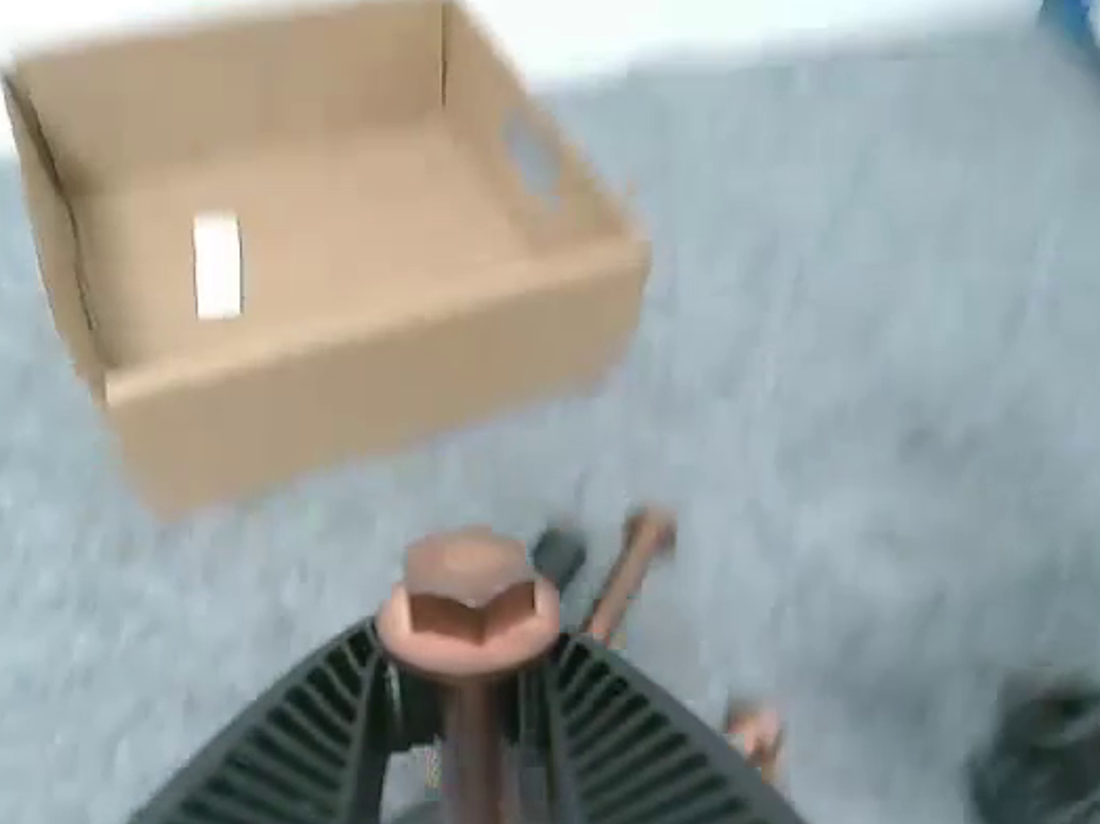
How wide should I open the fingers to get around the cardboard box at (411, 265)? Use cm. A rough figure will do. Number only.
20
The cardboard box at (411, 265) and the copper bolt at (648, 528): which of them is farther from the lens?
cardboard box
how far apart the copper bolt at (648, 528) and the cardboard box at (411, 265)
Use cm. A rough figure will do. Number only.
16
